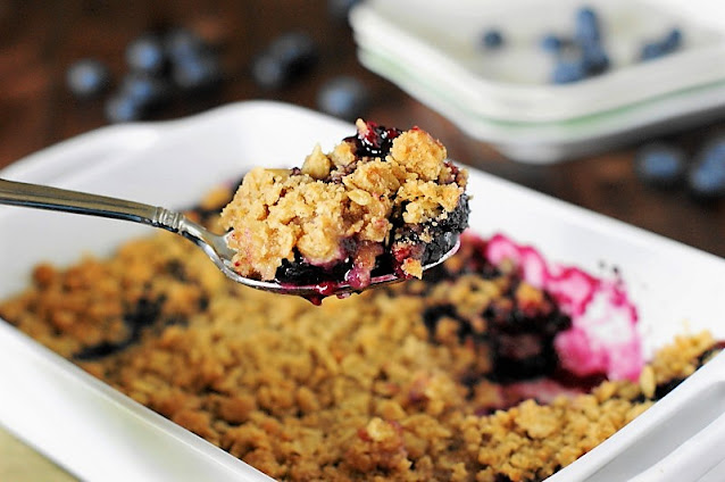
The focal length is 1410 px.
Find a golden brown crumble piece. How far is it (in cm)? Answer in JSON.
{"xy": [349, 210], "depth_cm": 30.5}
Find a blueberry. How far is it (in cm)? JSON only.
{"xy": [146, 89], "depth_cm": 46.4}
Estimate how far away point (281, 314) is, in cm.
35.8
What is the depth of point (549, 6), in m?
0.468
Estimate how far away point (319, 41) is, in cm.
50.2
